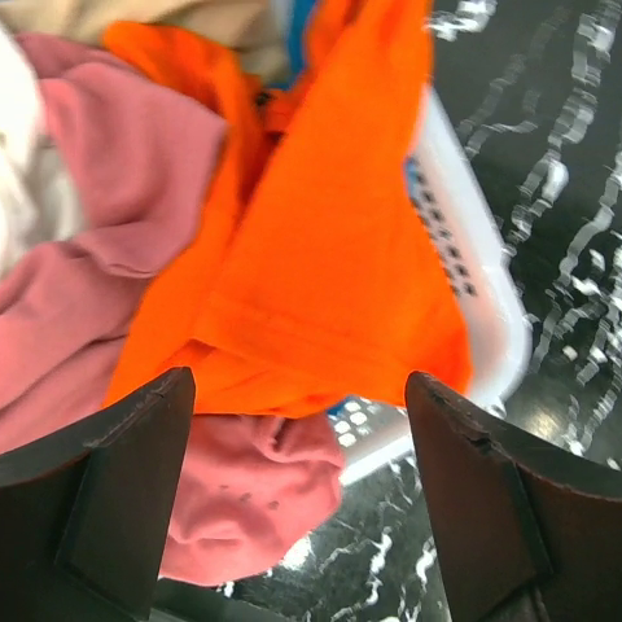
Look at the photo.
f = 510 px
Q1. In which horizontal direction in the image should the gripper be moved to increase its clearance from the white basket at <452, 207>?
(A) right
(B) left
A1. (B)

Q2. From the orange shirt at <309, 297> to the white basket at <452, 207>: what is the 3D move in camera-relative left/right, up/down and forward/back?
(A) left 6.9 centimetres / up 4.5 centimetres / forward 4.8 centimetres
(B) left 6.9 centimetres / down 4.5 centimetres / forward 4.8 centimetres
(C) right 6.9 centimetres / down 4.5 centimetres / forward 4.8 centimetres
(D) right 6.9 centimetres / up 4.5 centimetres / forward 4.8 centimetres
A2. (D)

